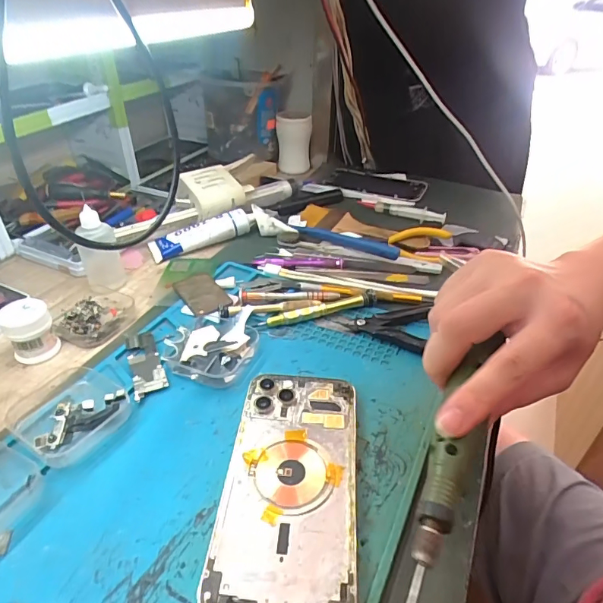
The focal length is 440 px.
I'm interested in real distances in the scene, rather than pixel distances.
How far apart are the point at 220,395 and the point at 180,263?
195 millimetres

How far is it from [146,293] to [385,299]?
9.21 inches

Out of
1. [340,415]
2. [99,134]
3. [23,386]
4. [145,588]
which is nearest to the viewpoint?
[145,588]

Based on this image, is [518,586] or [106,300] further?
[518,586]

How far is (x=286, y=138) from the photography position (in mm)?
670

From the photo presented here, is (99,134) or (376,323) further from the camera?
(99,134)

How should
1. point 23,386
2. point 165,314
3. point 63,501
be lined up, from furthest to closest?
point 165,314, point 23,386, point 63,501

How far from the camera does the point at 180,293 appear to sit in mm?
422

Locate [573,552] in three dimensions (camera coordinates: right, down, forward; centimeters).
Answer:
(29.8, 27.5, 48.8)

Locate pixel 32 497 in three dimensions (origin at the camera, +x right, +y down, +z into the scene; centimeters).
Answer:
(-15.6, 11.4, 25.8)

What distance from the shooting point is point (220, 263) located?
478 millimetres

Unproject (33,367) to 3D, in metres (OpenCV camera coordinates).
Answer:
(-0.214, 0.053, 0.356)

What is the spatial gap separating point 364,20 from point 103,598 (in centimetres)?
45.8

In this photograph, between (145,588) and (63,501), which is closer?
(145,588)

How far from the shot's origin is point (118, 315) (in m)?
0.404

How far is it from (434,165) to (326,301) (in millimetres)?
449

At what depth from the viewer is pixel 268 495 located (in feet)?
0.858

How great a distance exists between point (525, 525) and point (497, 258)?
0.423 meters

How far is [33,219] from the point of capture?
1.655 feet

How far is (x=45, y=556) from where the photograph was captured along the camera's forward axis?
237 millimetres

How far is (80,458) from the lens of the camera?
28.0 cm

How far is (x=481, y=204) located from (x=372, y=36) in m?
0.284

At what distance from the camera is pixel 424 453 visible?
292mm
